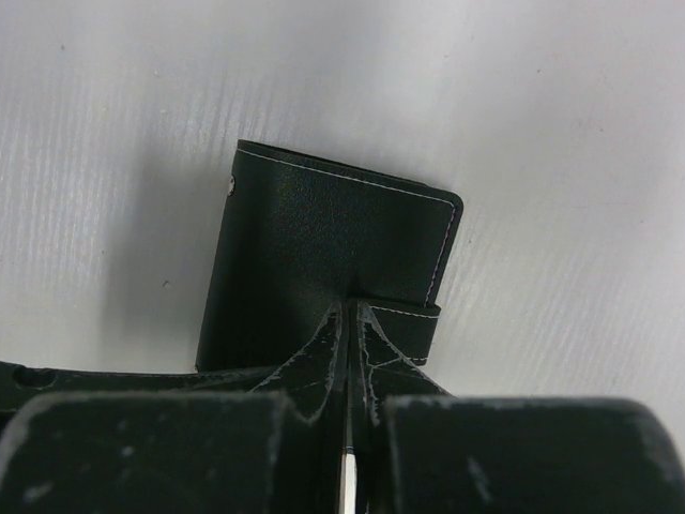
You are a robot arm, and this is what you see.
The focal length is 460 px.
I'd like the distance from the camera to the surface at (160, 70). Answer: 16.5 cm.
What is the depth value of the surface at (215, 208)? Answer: 17.4 cm.
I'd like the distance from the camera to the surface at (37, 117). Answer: 17.1 cm.
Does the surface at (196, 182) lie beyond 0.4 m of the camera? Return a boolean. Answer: False
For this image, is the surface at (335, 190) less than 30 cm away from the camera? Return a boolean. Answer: True
